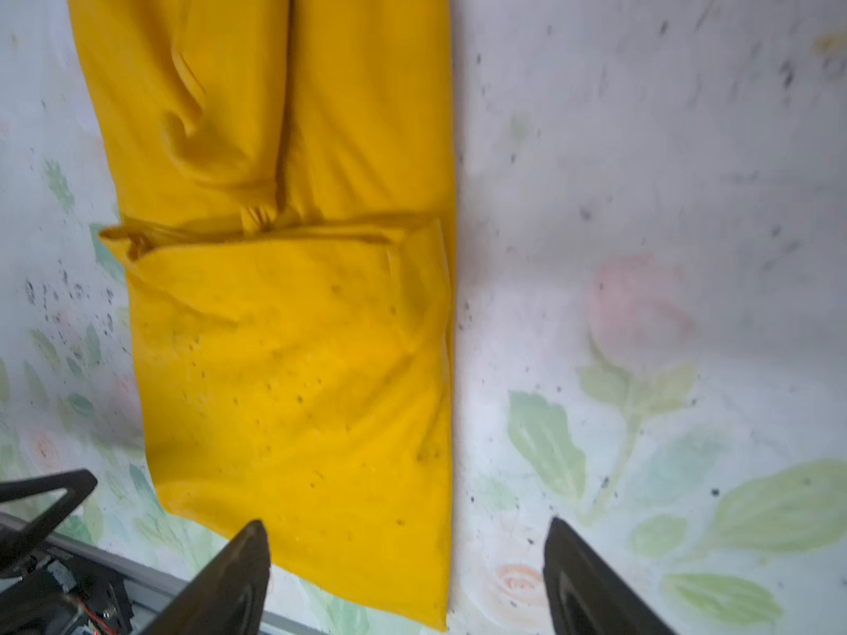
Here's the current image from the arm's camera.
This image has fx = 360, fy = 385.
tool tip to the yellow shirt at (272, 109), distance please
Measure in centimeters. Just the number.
15.9
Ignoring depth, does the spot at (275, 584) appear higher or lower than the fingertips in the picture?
lower
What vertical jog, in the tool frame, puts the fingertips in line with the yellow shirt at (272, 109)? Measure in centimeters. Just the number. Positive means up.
10.0
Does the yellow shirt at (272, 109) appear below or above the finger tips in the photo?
above
